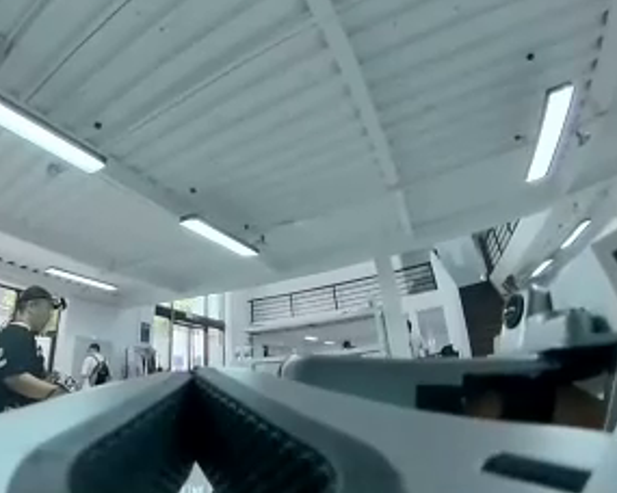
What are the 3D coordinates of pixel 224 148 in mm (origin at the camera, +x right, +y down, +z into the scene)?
(-641, -785, 2449)

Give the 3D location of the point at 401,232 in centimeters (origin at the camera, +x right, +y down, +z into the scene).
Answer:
(122.4, -17.2, 447.0)

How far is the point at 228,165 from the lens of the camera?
2657 millimetres

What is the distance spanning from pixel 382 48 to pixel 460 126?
1.242 meters

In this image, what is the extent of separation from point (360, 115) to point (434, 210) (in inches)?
83.07

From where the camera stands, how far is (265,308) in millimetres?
4622

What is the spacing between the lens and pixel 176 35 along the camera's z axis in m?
1.452

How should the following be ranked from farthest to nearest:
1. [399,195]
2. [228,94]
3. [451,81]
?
[399,195], [451,81], [228,94]

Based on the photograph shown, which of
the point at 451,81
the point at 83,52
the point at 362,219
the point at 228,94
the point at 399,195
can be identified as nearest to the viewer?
the point at 83,52

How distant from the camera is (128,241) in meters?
3.553

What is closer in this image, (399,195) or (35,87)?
(35,87)

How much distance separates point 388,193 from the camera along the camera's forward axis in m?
3.434

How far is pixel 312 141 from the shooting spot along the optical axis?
102.85 inches

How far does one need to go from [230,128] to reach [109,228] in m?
2.039

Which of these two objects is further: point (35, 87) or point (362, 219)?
point (362, 219)

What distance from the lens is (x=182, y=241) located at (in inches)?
149.87

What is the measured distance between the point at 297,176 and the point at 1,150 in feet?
8.658

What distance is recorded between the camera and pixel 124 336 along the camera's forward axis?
423.0cm

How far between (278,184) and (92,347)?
361.5 cm

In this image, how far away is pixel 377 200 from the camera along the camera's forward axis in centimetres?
357.4

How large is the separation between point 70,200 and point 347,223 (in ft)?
10.335

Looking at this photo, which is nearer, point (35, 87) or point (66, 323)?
point (35, 87)

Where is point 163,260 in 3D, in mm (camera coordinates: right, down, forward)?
(-1978, 231, 4215)
